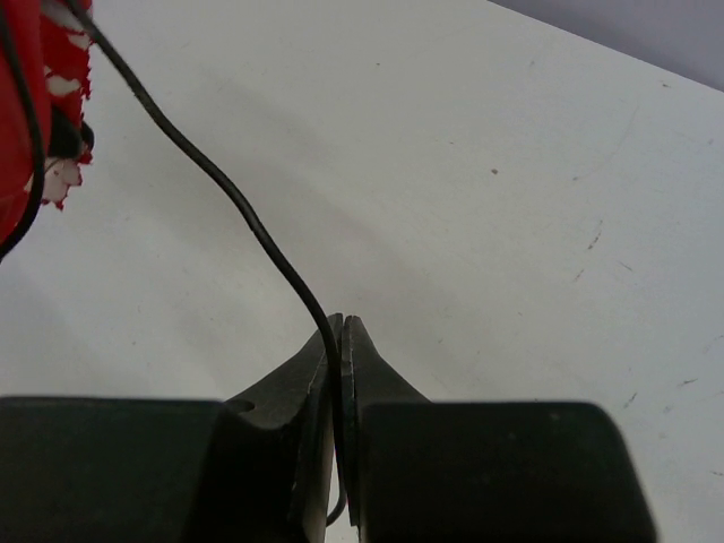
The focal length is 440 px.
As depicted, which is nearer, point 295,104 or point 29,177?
point 29,177

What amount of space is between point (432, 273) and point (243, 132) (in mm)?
274

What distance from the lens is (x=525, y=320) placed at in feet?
1.153

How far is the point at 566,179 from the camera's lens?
0.408m

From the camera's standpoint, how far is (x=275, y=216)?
1.424ft

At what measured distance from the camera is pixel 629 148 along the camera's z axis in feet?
1.360

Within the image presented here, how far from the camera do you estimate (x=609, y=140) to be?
1.384ft

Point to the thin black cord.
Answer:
(221, 179)

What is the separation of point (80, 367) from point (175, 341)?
8.8 cm

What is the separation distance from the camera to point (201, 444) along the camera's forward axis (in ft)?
0.103

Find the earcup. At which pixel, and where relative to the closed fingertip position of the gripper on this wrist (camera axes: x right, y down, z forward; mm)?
(66, 138), offset (-134, -83, 58)

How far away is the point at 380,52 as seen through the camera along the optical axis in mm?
527

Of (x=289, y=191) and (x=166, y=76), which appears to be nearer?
(x=289, y=191)

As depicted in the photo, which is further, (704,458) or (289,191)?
(289,191)

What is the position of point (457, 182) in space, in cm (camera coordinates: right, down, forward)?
(9.1, -9.1, 42.3)

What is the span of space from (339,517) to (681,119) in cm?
50.7

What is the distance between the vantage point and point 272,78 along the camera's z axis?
532 mm

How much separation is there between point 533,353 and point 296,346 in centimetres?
18.8

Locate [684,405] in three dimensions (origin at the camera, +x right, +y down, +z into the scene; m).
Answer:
(0.227, 0.089, 0.308)
